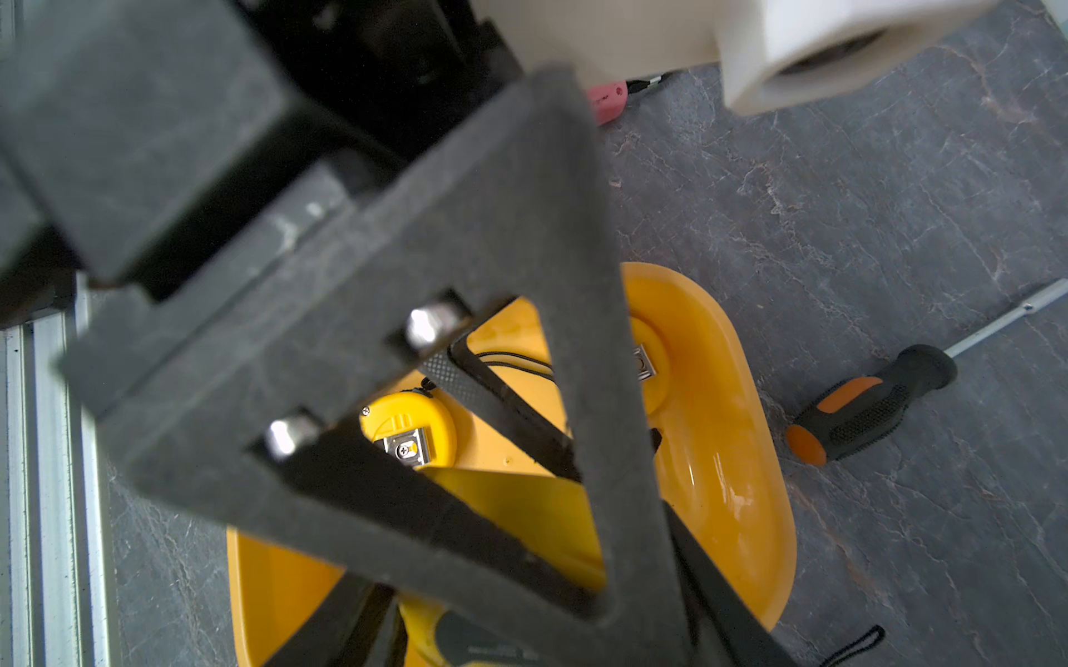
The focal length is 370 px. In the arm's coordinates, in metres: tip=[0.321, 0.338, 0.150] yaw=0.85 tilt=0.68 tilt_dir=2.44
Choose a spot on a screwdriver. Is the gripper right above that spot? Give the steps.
Screwdriver: at (858, 411)
Where the gripper would land: (531, 462)
Gap right in the picture: about 0.176 m
Gap up in the picture: about 0.030 m
Picture right, in the arm's axes = (cos(yaw), sin(yaw)) = (cos(0.85), sin(0.85)) = (0.660, 0.751)
Picture up, in the arm's axes = (-sin(yaw), cos(yaw)) = (-0.751, 0.660)
Move = gap right * picture right + gap up * picture up = 0.176 * (0.660, 0.751) + 0.030 * (-0.751, 0.660) = (0.094, 0.152) m
Target = tip + move = (0.321, 0.338) + (0.094, 0.152) = (0.415, 0.490) m
Distance to move = sqrt(0.094^2 + 0.152^2) = 0.179 m
Lined up (within 0.02 m)? 0.179 >= 0.02, so no
